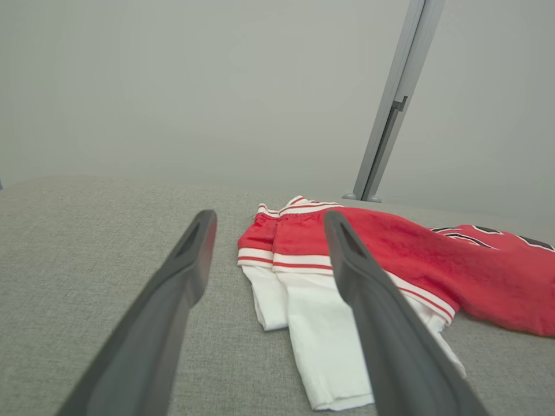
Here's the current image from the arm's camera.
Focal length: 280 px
From where the camera sits, does the garment @ (488,278) lie nearer than the spot at (71,58)? (yes/no)
Yes
What is the true 3D distance from the garment @ (488,278) to the spot at (251,23)? Measure in cm. Tell me briefly.
About 59.2 cm, straight-line.
I want the depth gap: how far behind the spot at (484,55) is the spot at (543,143)? Measure in cm. Tell me briefly.
Around 9.6 cm, I think.
The spot at (251,23) closer than the spot at (310,397)? (yes/no)
No
